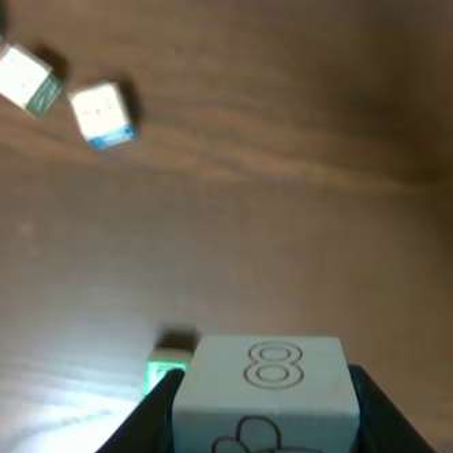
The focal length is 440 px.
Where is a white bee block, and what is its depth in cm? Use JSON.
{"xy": [266, 404], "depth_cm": 7.5}
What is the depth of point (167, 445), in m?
0.071
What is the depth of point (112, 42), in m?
0.326
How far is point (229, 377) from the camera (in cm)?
8.3
